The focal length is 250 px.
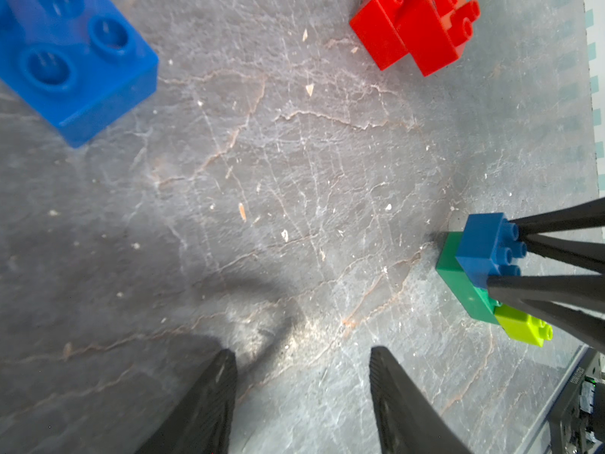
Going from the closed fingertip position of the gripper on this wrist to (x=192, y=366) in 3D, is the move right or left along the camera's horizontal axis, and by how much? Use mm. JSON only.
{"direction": "left", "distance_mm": 38}

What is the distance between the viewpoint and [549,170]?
321 mm

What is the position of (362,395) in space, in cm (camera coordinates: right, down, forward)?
(3.2, 8.3, 13.6)

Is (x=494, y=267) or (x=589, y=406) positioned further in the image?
(x=589, y=406)

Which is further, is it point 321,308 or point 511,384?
point 511,384

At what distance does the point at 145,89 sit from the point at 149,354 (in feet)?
0.264

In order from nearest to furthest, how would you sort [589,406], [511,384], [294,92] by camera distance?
[294,92]
[511,384]
[589,406]

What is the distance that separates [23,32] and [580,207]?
0.730 ft

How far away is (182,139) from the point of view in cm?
9.1

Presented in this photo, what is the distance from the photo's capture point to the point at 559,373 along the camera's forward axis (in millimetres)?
316

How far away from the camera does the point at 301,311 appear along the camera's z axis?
11.7cm

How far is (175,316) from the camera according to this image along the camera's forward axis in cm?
8.9

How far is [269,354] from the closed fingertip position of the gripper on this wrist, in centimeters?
1.7

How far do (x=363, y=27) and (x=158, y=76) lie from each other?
0.110m

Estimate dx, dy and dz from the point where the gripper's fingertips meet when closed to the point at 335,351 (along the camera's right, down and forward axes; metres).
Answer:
(0.017, 0.009, 0.031)

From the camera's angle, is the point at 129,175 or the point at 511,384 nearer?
the point at 129,175

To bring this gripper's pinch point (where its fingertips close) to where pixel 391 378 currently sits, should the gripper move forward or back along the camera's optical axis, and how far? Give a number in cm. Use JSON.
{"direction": "back", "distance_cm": 1.8}

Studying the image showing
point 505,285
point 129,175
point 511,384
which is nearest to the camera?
point 129,175

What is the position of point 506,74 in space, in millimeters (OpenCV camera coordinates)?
(207, -145, 256)

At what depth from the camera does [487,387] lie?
0.214 meters

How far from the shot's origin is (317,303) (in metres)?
0.122

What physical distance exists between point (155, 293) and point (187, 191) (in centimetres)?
3.4

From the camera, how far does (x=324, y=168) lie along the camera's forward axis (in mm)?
126

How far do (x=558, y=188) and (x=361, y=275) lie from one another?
1.228 ft

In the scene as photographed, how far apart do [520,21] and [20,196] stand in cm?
44.1

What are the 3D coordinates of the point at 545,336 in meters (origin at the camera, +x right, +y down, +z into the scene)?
(0.156, 0.066, 0.165)

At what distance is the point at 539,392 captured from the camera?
277mm
